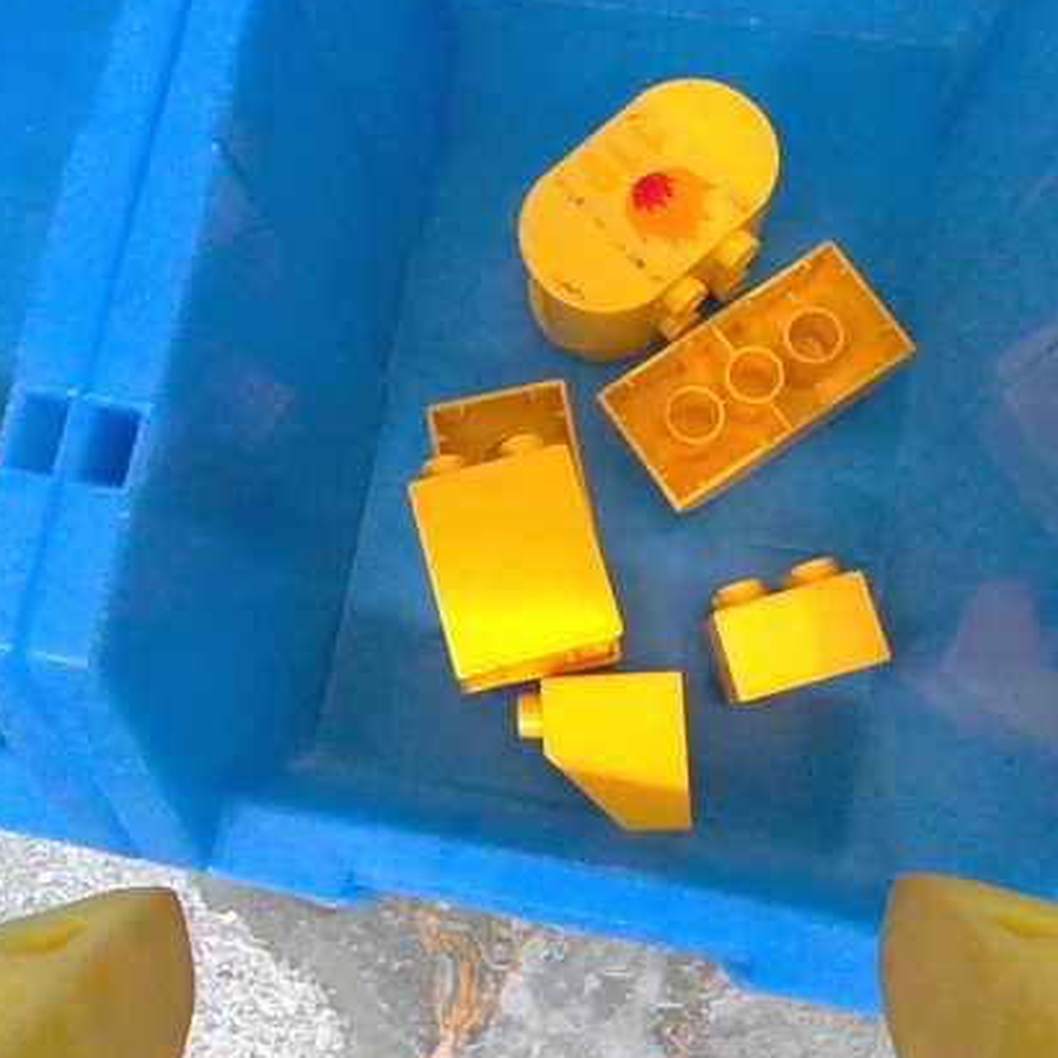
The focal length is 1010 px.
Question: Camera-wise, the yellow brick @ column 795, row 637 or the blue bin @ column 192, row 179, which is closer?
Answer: The blue bin

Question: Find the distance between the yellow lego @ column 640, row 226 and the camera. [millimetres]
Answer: 219 millimetres

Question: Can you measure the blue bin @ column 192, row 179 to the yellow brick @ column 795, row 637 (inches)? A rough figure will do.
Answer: 5 inches

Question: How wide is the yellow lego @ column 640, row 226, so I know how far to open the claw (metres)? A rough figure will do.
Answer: 0.05 metres

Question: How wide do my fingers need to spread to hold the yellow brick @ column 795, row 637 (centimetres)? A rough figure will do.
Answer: 2 centimetres

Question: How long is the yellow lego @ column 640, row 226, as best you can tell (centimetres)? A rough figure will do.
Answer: 7 centimetres

